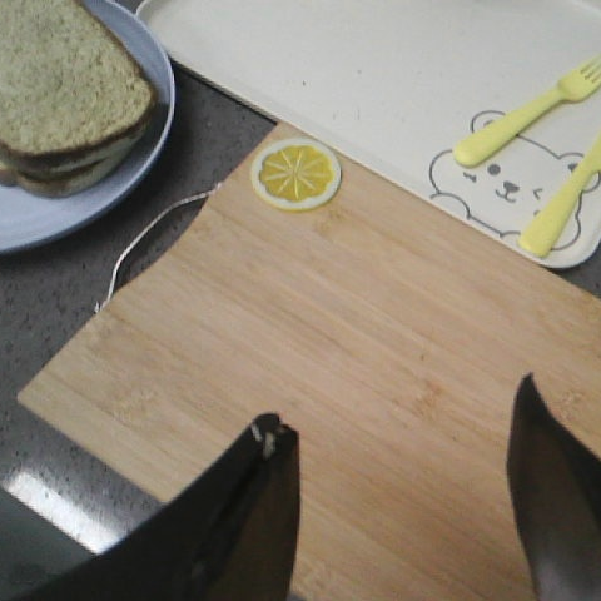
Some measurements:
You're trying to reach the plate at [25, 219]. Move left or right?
Left.
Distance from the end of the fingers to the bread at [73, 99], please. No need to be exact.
About 14 in.
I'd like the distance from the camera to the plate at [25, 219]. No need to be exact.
About 15 in.
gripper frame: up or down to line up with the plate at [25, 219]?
Down.
